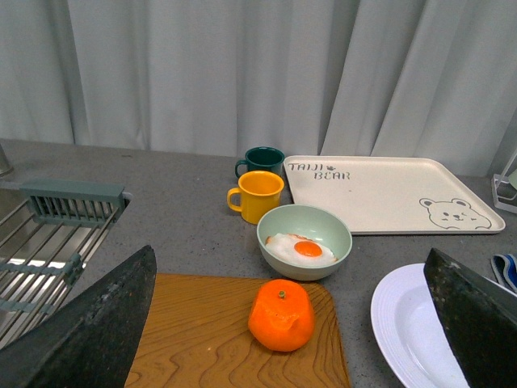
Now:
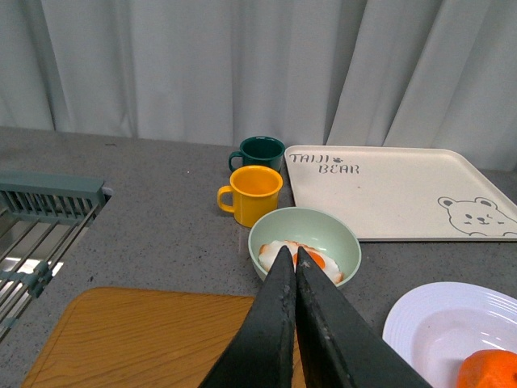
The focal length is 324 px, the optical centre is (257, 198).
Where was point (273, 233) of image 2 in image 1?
[277, 226]
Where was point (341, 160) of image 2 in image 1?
[333, 168]
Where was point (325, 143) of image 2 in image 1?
[319, 153]
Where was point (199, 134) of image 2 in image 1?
[207, 146]
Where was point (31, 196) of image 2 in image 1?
[57, 201]
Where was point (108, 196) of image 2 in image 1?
[128, 200]
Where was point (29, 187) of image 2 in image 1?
[57, 193]
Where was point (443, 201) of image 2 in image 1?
[424, 202]
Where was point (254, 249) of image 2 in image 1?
[262, 239]
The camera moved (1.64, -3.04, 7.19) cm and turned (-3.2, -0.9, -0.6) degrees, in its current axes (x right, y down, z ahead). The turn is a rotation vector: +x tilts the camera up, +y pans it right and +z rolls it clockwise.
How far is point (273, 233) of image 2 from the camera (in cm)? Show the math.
Same point in image 1: (277, 226)
Lens distortion: small
With the camera's turn undone = (277, 226) rotated by (3.2, 0.9, 0.6) degrees = (282, 208)
Shift in y = 208 - 233 = -25 px
Pixels from centre = 208 - 198 = 10 px
Depth = (focal length * move down - pixels from centre * move ahead) / shift = (324 * (-3.04) - 10 * 7.19) / (-25) = (-984.96 - 71.9) / (-25) = -1056.86 / (-25) = 42.3 cm
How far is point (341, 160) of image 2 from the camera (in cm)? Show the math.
Same point in image 1: (333, 168)
Lens distortion: small
With the camera's turn undone = (333, 168) rotated by (3.2, 0.9, 0.6) degrees = (339, 150)
Shift in y = 150 - 160 = -10 px
Pixels from centre = 150 - 198 = -48 px
Depth = (focal length * move down - pixels from centre * move ahead) / shift = (324 * (-3.04) - (-48) * 7.19) / (-10) = (-984.96 - (-345.12)) / (-10) = -639.84 / (-10) = 64.0 cm
